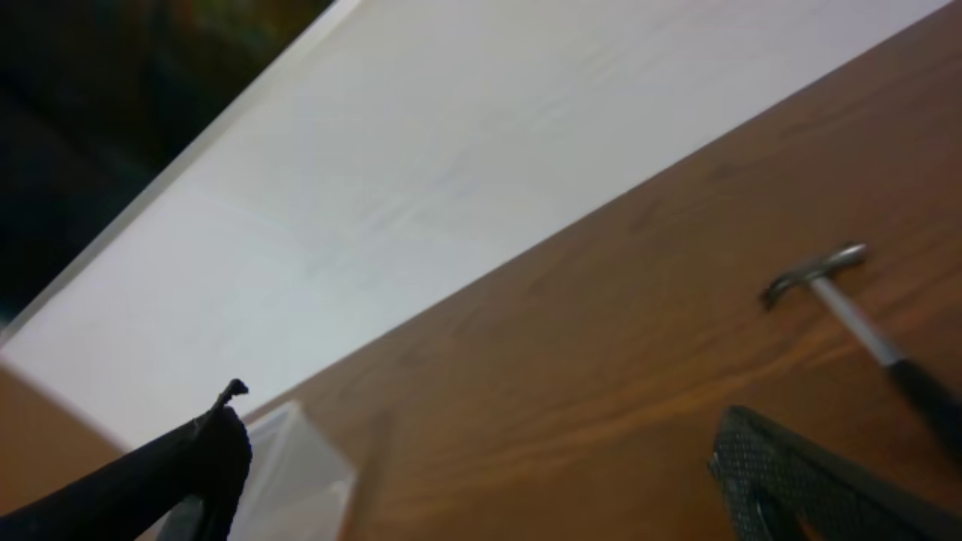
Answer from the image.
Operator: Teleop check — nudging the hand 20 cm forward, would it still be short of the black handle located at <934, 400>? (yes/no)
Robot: no
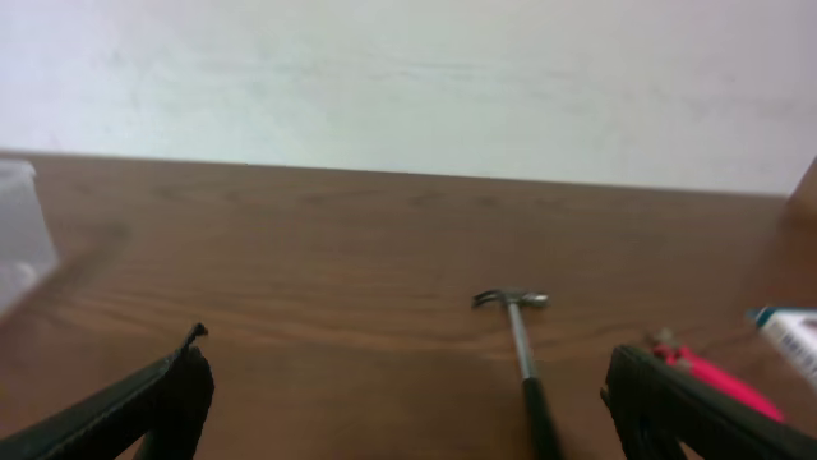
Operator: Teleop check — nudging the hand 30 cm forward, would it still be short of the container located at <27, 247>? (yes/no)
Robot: no
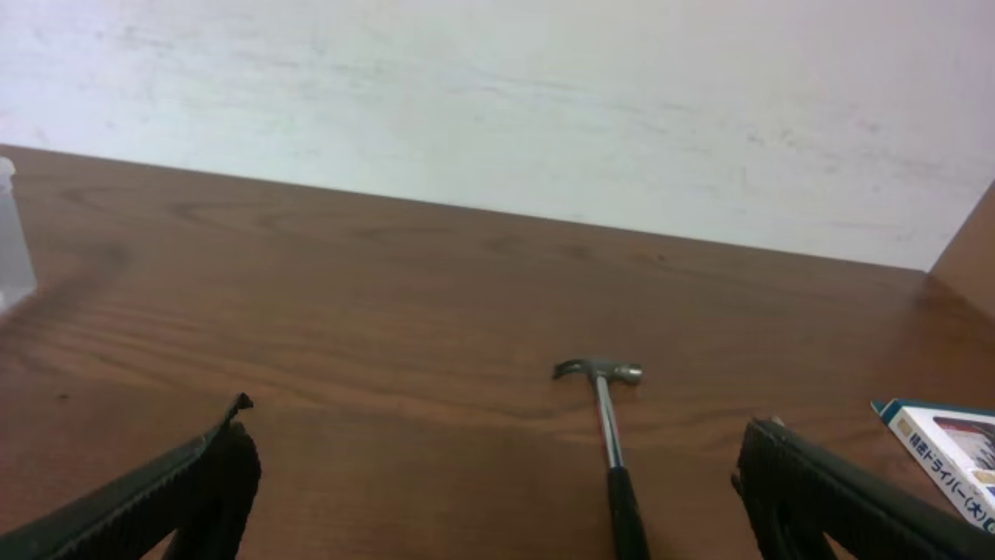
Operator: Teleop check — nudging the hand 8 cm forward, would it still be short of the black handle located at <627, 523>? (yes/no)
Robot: yes
